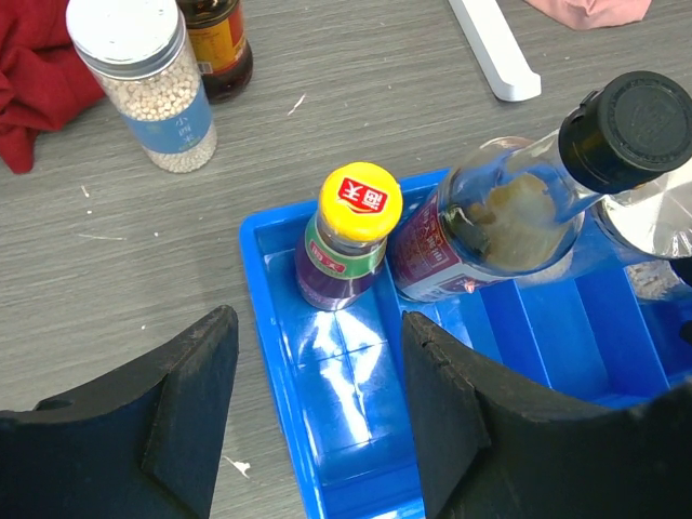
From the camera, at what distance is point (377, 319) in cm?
36.9

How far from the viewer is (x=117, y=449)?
0.203ft

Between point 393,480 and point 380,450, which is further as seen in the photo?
point 380,450

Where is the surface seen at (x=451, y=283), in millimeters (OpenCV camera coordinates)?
(58, 13, 261)

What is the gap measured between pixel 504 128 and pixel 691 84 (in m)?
0.19

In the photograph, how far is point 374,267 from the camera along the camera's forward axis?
9.56 inches

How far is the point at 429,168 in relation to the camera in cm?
40.3

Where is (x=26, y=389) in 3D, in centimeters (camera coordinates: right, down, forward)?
(-23.5, 9.6, 32.9)

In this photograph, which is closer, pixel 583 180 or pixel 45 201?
pixel 583 180

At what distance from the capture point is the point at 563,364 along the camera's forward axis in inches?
14.92

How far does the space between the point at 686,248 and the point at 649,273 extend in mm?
123

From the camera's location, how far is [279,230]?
304 millimetres

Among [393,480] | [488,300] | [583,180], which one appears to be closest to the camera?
[583,180]

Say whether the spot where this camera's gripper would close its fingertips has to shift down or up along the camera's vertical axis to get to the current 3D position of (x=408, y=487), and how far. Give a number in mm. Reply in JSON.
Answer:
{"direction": "down", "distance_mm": 126}

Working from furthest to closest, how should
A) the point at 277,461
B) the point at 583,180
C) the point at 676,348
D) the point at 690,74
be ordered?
1. the point at 690,74
2. the point at 676,348
3. the point at 277,461
4. the point at 583,180

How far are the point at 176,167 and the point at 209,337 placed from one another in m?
0.28

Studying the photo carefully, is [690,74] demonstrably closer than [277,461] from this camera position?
No

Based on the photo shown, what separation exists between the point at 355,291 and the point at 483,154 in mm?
108

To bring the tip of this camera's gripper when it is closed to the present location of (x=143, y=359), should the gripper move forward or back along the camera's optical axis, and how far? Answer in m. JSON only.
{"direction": "back", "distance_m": 0.051}

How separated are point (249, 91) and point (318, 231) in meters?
0.24

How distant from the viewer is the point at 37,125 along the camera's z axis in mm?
338

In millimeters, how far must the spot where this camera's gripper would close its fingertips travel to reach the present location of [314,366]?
216

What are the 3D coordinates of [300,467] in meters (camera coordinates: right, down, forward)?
(-0.026, 0.119, 0.265)

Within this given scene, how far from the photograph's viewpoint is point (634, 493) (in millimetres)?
44

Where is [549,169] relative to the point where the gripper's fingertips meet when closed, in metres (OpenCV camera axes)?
(0.080, -0.050, 0.016)

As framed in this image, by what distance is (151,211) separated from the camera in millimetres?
366

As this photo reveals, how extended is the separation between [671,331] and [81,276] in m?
0.48
